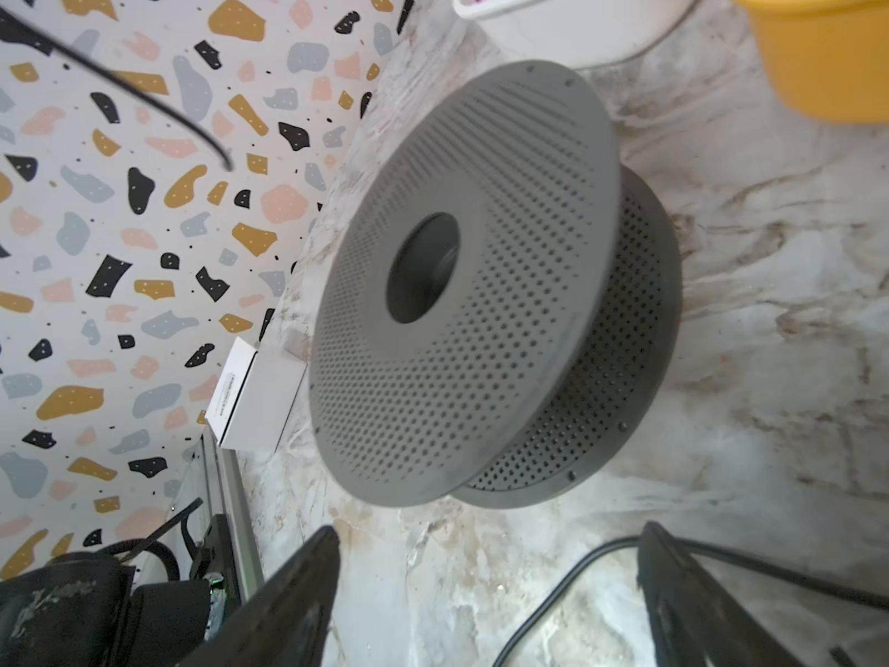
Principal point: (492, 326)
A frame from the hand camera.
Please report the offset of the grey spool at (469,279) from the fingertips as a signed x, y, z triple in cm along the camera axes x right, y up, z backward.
[-0.6, 6.9, -5.4]
